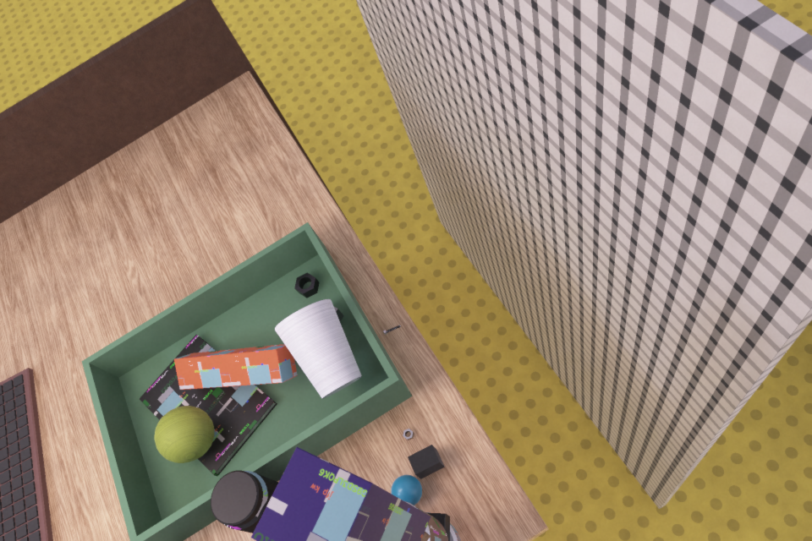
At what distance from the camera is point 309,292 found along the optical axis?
99.7 centimetres

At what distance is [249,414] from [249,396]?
2.8cm

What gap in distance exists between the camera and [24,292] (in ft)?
3.816

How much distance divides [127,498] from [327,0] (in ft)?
7.793

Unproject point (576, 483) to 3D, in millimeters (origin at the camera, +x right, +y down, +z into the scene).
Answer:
(433, 540, 1628)

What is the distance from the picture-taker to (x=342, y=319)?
38.33 inches

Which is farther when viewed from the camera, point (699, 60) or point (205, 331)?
point (205, 331)

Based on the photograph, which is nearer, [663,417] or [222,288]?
[222,288]

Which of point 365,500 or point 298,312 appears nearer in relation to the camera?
point 365,500

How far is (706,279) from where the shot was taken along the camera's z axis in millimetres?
636

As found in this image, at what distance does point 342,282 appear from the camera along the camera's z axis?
91.8 centimetres

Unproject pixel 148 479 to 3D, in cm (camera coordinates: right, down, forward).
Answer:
(-37.3, 30.3, 92.7)

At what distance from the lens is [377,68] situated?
8.111ft

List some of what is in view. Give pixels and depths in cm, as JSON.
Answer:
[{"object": "ball", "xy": [407, 489], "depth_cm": 80.0}, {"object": "cup", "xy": [320, 347], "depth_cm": 83.3}]

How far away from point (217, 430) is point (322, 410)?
0.157 m

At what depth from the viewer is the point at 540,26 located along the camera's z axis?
64.2 cm

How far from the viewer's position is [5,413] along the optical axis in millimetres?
1033

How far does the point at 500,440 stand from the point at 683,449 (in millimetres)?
707
